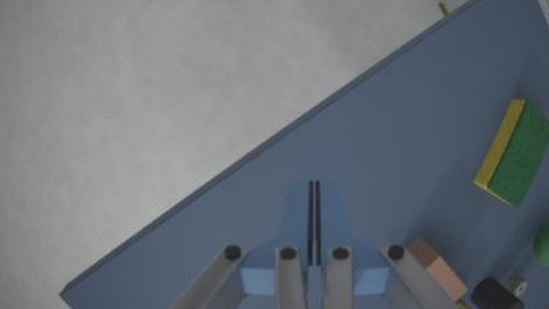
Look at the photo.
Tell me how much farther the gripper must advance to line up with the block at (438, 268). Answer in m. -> 0.10 metres forward.
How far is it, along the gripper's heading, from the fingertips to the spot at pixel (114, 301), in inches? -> About 3 inches.
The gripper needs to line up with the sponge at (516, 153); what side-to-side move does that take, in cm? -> Roughly 22 centimetres right.
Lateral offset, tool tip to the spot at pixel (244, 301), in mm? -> Should be 73 millimetres left.
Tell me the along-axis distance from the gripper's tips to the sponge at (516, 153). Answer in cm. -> Looks like 16 centimetres.
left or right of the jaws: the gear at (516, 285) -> Looks like right.
